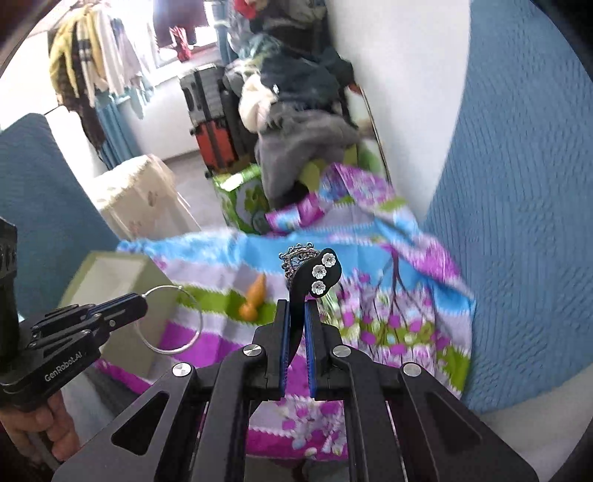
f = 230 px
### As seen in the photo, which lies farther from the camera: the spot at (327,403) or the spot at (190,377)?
spot at (327,403)

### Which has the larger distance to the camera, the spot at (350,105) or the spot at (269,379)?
spot at (350,105)

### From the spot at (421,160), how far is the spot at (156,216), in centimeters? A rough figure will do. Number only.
86

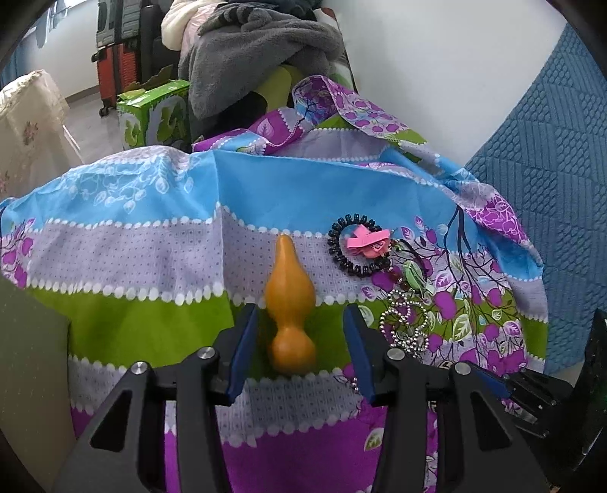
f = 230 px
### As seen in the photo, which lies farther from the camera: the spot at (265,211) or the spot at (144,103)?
spot at (144,103)

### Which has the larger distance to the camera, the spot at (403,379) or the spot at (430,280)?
spot at (430,280)

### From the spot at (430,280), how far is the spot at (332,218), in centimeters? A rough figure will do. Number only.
11

